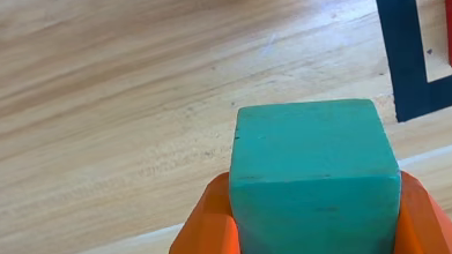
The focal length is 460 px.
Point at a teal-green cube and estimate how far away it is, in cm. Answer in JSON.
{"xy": [313, 164], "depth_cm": 11.0}
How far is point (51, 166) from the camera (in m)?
0.267
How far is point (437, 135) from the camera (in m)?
0.277
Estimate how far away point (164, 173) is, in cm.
27.7
